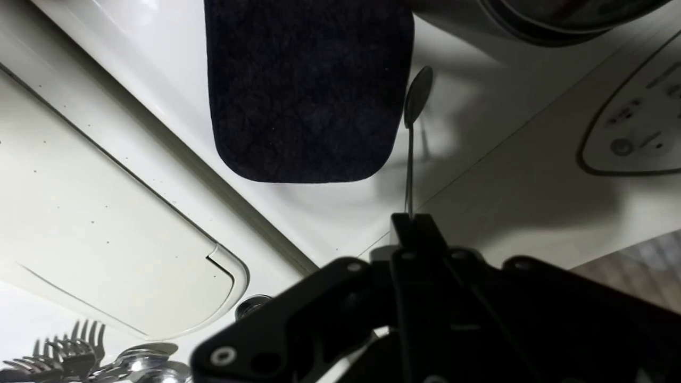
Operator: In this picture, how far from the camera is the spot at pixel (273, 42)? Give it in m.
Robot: 0.270 m
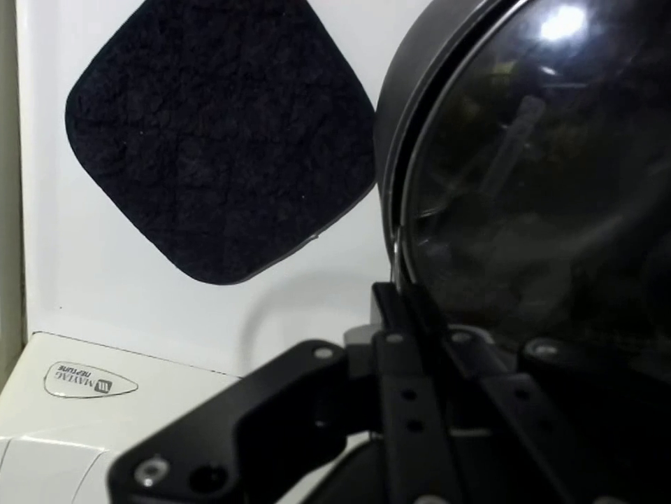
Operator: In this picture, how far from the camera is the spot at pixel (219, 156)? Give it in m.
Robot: 0.298 m
